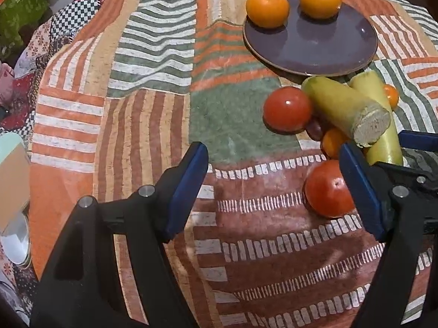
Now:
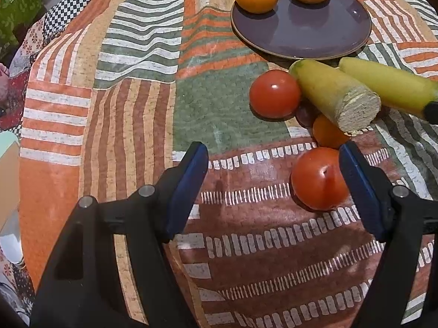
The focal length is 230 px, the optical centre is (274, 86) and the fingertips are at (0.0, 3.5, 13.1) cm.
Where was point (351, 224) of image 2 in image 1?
[357, 230]
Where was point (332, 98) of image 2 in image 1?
[349, 112]
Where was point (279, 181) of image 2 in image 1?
[291, 190]
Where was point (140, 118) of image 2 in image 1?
[156, 129]
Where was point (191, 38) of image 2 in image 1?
[204, 51]
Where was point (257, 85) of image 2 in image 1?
[271, 100]
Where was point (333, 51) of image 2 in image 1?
[341, 68]
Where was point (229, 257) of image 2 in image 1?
[243, 261]
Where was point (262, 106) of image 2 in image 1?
[275, 120]
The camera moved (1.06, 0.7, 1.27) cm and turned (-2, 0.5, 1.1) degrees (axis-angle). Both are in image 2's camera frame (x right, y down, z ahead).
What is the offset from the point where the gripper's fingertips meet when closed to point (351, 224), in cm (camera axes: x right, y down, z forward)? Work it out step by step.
Match in image 1: (357, 230)
Lens distortion: too large to triangulate
Depth ≈ 14.8 cm
Right of the camera ≈ 6.0 cm
Down from the camera ≈ 10.8 cm
From the fingertips = (right, down, depth) − fingertips = (6.0, 10.8, 14.8) − (0.0, 3.5, 13.1) = (6.0, 7.3, 1.7) cm
Would closing now pinch that exact spot? no
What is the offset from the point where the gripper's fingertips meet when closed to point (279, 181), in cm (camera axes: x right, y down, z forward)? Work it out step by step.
Match in image 1: (291, 190)
Lens distortion: small
With the camera's turn undone = (291, 190) rotated by (2, -0.5, -1.1) degrees = (291, 180)
Disparity in x = 291 − 279 = 12 px
Pixels from centre = 291 − 274 = 17 px
Depth = (focal length × move right − pixels from centre × move ahead) ÷ disparity = (230 × 1.06 − 17 × 1.27) ÷ 12 = (243.8 − 21.59) ÷ 12 = 222.21 ÷ 12 = 18.5 cm
Right of the camera ≈ 0.4 cm
Down from the camera ≈ 8.2 cm
From the fingertips = (right, down, depth) − fingertips = (0.4, 8.2, 18.5) − (0.0, 3.5, 13.1) = (0.4, 4.7, 5.4) cm
Would closing now pinch that exact spot? no
